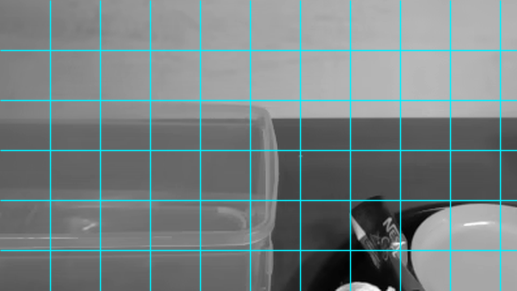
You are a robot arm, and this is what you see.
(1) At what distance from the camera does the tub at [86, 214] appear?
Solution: 417 mm
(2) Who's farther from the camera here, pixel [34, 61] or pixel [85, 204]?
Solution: Pixel [34, 61]
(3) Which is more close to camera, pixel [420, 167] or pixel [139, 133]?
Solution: Pixel [139, 133]
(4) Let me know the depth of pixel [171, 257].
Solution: 229 mm
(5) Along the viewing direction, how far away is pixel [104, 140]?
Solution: 407 mm
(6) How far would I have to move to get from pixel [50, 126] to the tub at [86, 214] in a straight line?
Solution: 87 mm
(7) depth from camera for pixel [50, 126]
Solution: 402 mm
